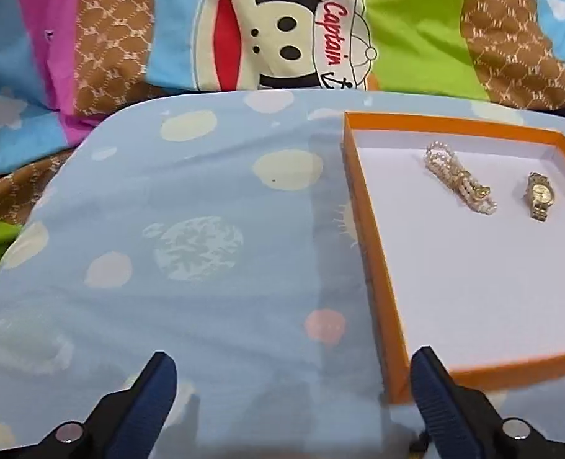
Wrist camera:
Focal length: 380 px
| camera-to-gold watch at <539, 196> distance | 233 mm. |
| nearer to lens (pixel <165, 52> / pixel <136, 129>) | Pixel <136, 129>. |
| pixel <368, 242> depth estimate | 204 mm. |
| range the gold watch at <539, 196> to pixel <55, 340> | 326 mm. |
